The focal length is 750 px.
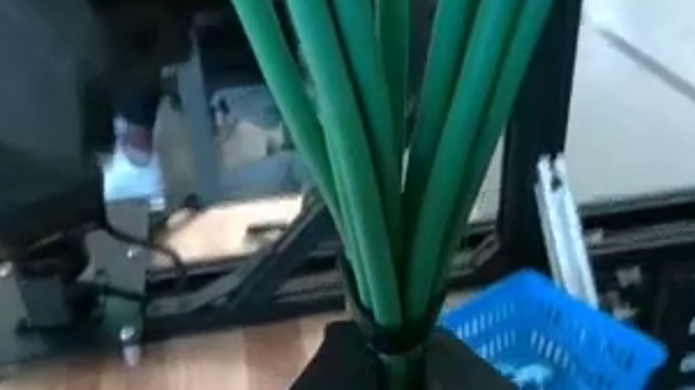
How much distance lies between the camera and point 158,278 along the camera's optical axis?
58.8 centimetres

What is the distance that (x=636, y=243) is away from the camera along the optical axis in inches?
23.86

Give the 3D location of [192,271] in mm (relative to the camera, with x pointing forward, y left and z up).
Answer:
(597, 125, -62)

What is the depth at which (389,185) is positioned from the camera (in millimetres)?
87

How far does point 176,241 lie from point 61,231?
0.483 feet

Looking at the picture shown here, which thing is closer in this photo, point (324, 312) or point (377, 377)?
point (377, 377)

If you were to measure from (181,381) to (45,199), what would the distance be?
0.516ft

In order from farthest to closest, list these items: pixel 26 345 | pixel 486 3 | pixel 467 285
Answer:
1. pixel 467 285
2. pixel 26 345
3. pixel 486 3

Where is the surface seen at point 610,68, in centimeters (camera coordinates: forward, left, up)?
(297.0, -101.6, 48.6)

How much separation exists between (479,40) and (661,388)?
0.67m

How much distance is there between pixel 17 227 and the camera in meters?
0.49

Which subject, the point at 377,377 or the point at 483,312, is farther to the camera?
the point at 483,312

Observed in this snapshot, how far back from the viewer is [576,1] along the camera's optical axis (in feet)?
1.61

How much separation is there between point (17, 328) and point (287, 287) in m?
0.20

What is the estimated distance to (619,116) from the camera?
8.523ft

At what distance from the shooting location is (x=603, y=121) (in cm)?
257.2

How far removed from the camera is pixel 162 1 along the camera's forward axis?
16.3cm

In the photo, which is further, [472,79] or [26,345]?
[26,345]

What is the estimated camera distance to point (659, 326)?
632 millimetres

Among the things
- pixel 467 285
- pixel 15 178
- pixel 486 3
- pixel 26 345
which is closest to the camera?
pixel 486 3

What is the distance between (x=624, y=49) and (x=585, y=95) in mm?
522

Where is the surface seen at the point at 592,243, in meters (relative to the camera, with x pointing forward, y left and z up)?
(0.612, -0.198, -0.040)

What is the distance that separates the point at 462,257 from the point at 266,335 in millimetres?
171
